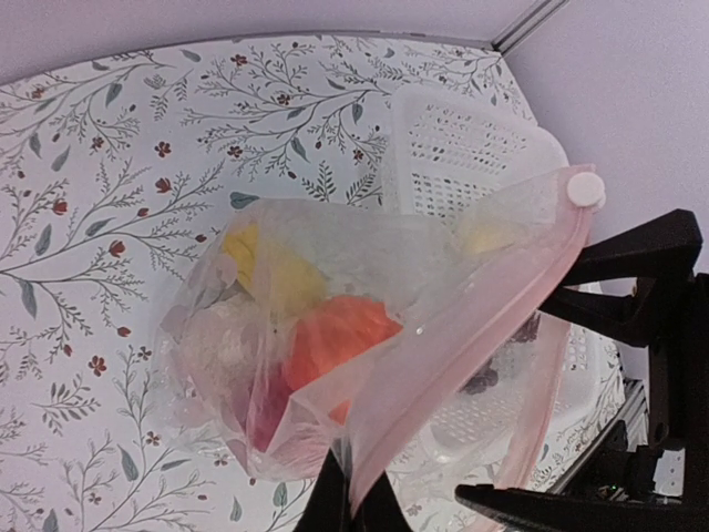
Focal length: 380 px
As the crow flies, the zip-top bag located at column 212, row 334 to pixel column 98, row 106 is 0.265 m.
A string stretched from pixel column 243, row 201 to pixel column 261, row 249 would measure 0.059 m.
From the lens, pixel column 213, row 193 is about 0.343 m away.
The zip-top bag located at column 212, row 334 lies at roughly 0.298 m from the camera.
